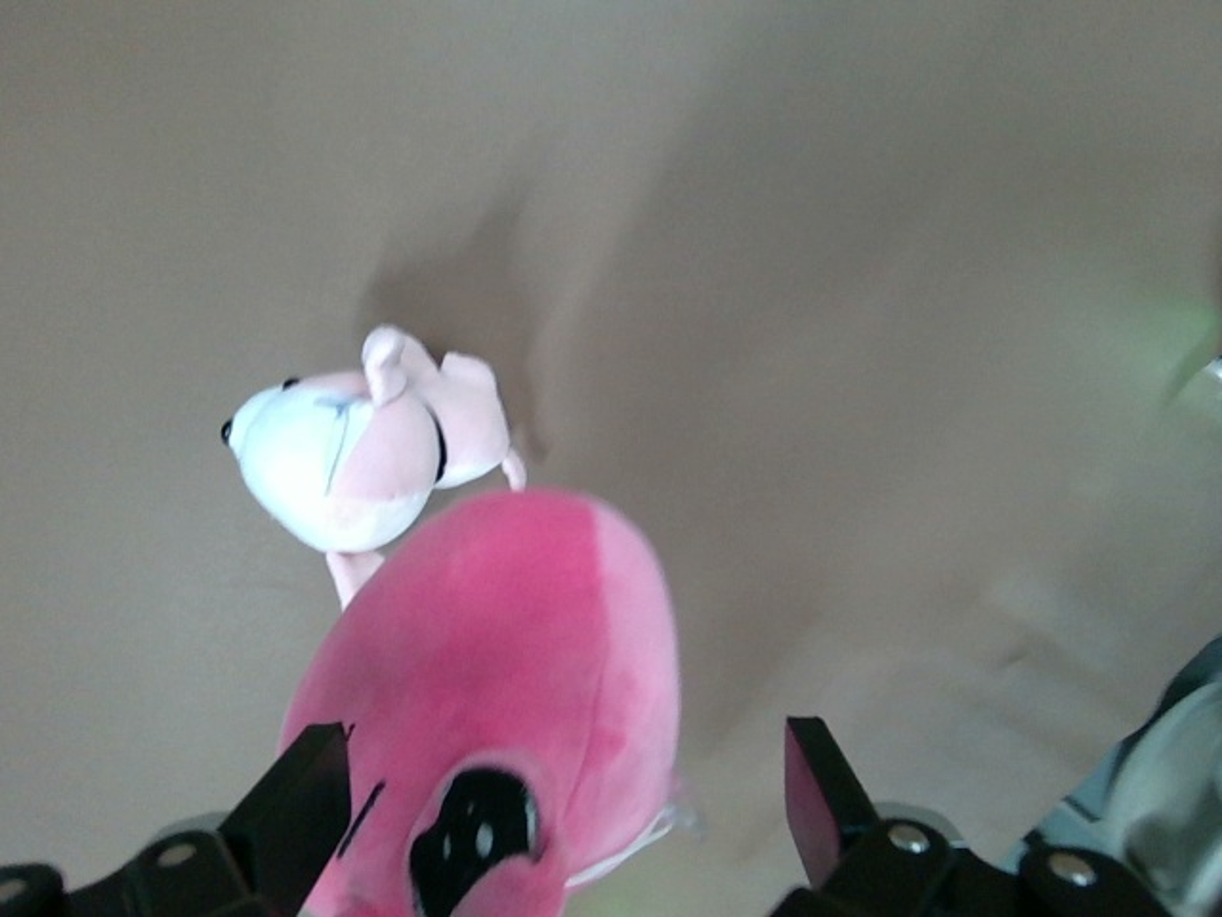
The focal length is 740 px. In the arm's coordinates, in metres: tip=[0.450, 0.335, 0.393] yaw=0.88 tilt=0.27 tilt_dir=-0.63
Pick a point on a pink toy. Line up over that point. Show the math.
Pink toy: at (499, 673)
Where the gripper would land: (570, 654)
Error right in the image ≈ -0.018 m
Error up in the image ≈ -0.002 m
Image right, in the arm's axes = (cos(yaw), sin(yaw)) = (cos(0.88), sin(0.88)) = (0.637, 0.771)
Image up, in the arm's axes = (-sin(yaw), cos(yaw)) = (-0.771, 0.637)
Move = error right × image right + error up × image up = -0.018 × (0.637, 0.771) + (-0.002) × (-0.771, 0.637) = (-0.010, -0.015) m
New position = tip + move = (0.450, 0.335) + (-0.010, -0.015) = (0.440, 0.320) m
Distance to move = √((-0.010)² + (-0.015)²) = 0.018 m
Already lined up (within 0.02 m)? 0.018 < 0.02, so yes
